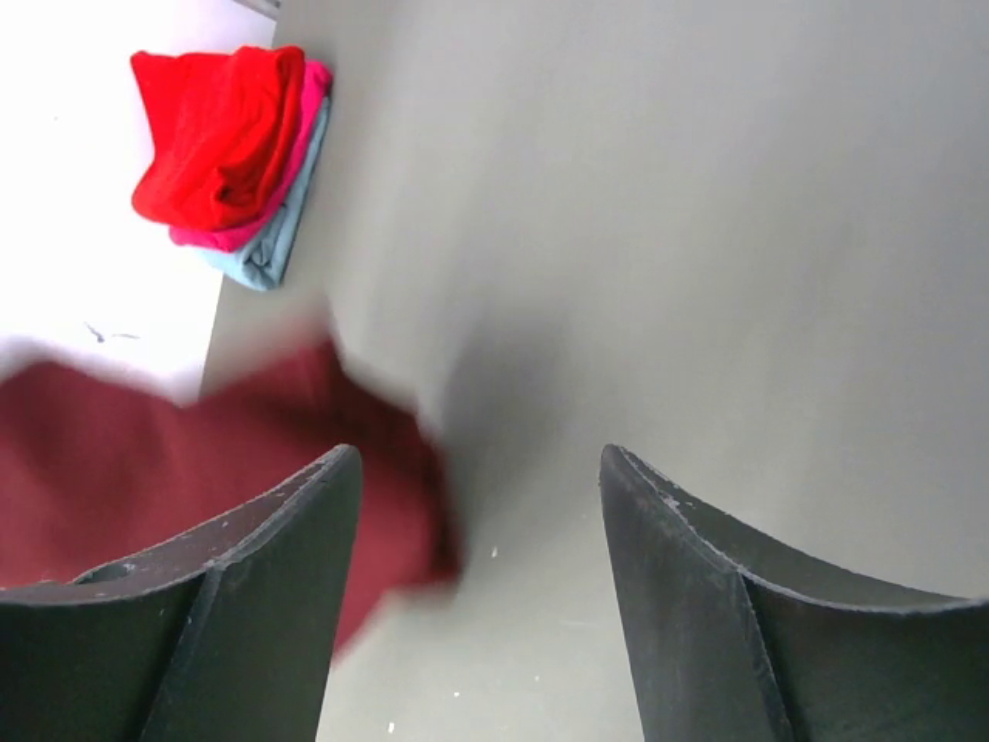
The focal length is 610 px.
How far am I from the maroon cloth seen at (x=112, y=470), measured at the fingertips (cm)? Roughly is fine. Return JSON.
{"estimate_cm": 21}
